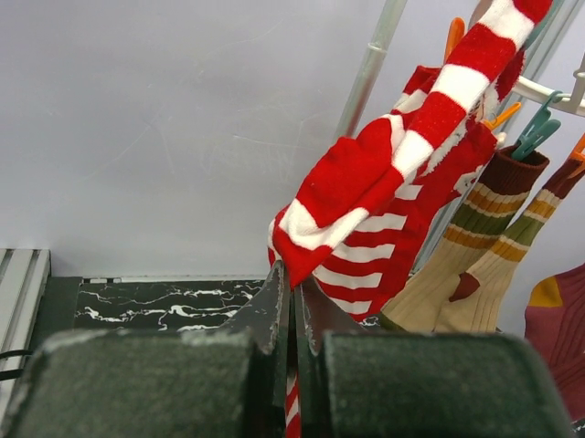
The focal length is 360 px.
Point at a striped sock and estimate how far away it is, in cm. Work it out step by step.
Pixel: (490, 205)
Edge pixels: (449, 225), (485, 251)
Size in pixels = sqrt((485 - 449)**2 + (251 - 225)**2) = 44 px
Real size ~ 5.2 cm
Depth = focal length * real size / size in pixels = 360 * 5.2 / 44 = 42.5 cm
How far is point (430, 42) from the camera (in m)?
0.548
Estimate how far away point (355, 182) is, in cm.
12.0
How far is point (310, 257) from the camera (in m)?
0.115
